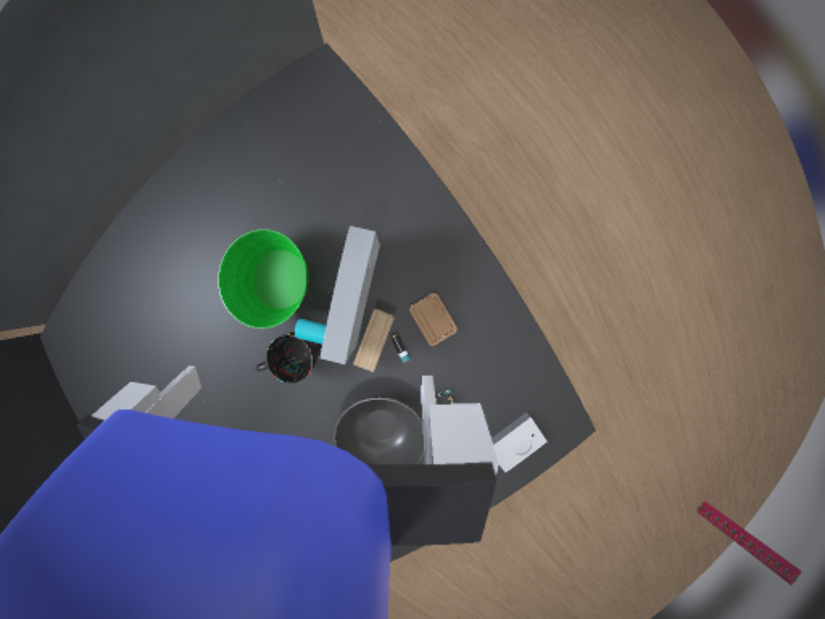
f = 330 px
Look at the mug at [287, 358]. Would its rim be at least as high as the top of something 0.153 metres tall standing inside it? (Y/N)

N.

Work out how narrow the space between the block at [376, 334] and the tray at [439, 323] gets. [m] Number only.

0.028

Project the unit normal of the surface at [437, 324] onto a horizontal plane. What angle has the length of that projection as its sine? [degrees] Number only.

1

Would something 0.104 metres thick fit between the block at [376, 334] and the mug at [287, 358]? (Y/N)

N.

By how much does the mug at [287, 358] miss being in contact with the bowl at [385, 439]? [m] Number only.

0.081

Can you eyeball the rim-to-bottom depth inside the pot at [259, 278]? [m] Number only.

0.090

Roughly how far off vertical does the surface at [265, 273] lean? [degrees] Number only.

89

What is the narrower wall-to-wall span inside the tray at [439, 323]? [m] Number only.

0.045

